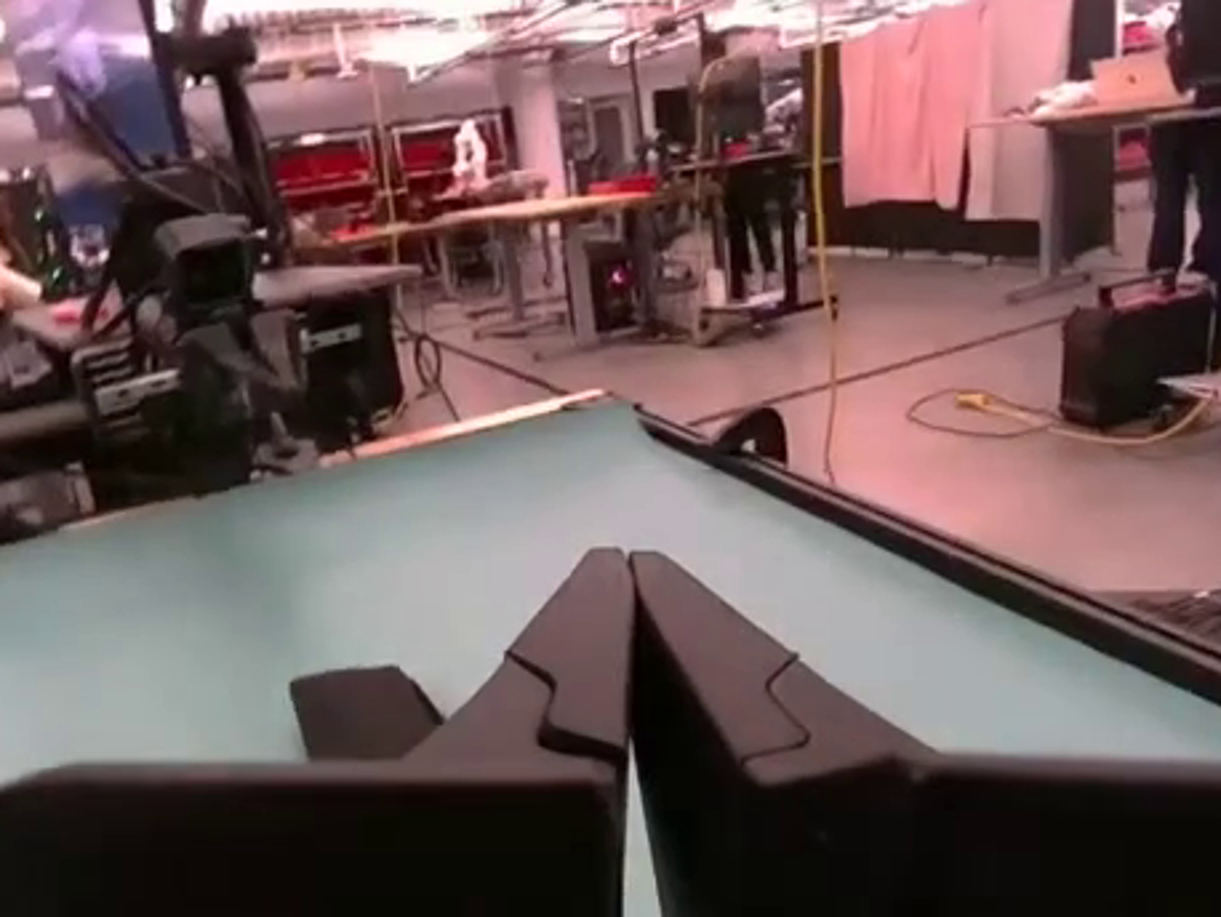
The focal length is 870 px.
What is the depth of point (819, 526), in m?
0.566
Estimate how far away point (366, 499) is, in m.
0.693
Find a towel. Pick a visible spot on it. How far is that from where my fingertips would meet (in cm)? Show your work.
Where the fingertips would meet: at (616, 589), depth ≈ 10.9 cm
Towel: at (363, 713), depth ≈ 42.1 cm
Ahead = object depth − fingertip depth = 42.1 − 10.9 = 31.2 cm
Right of the fingertips ≈ -9.2 cm
Down from the fingertips ≈ 11.3 cm
Straight-line distance = √(ahead² + right² + down²) = √(31.2² + (-9.2)² + 11.3²) = 34.4 cm
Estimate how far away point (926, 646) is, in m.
0.436
